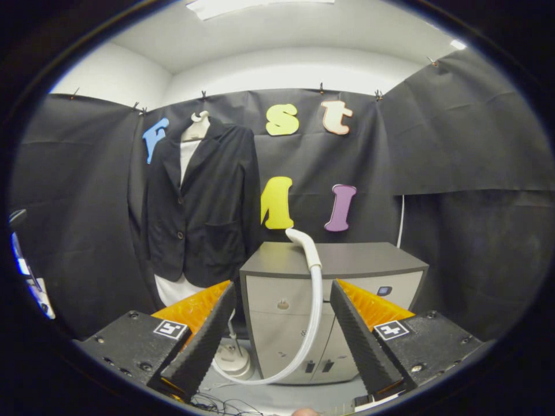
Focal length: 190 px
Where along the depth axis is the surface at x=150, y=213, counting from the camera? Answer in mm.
As far as I can tell, the surface at x=150, y=213 is 555 mm from the camera.
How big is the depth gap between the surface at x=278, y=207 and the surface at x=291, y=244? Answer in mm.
The surface at x=278, y=207 sits deeper in the scene than the surface at x=291, y=244, by 307 mm.
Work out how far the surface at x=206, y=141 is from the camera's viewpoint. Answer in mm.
As far as I can tell, the surface at x=206, y=141 is 579 mm from the camera.
